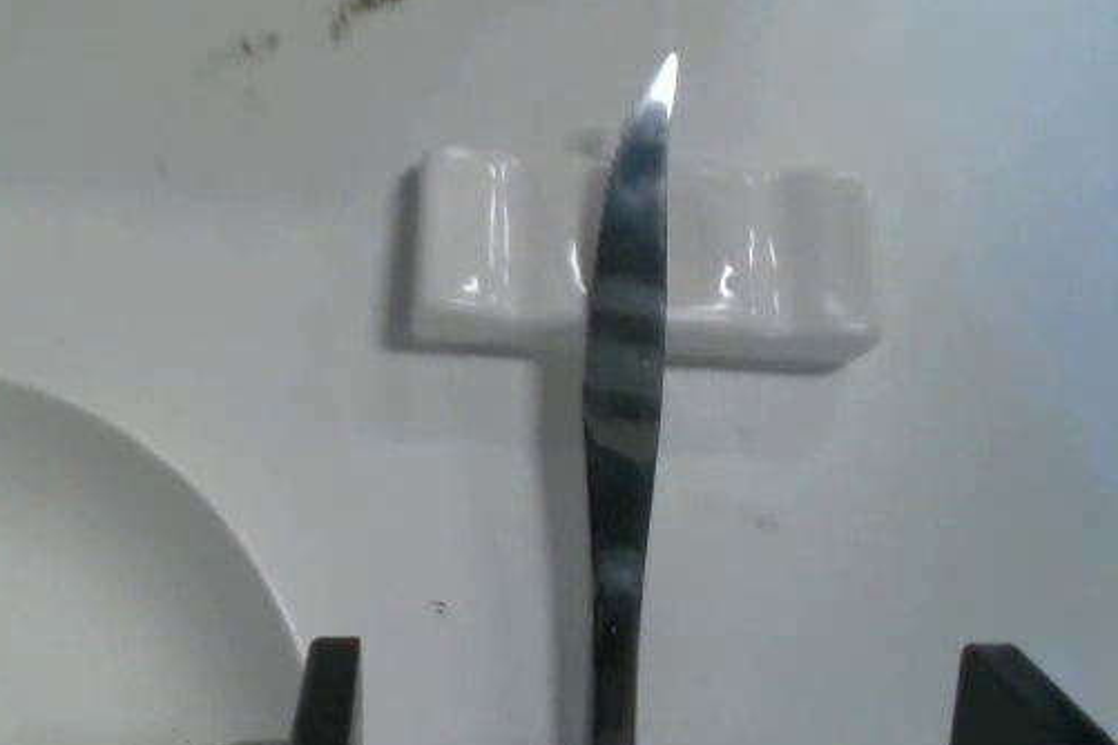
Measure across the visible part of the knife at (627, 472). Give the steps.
Actual span ≈ 1.5 cm
Endpoints: (588, 470), (655, 474)
Span in pixels = sqrt((655 - 588)^2 + (474 - 470)^2) = 67 px
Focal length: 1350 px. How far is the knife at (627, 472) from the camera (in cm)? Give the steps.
Depth = focal length * actual span / span in pixels = 1350 * 1.5 / 67 = 30.2 cm
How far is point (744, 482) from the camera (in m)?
0.312
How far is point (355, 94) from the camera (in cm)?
31.9
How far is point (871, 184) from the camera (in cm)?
32.6
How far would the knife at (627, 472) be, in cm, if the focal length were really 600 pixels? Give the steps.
Depth = focal length * actual span / span in pixels = 600 * 1.5 / 67 = 13.4 cm
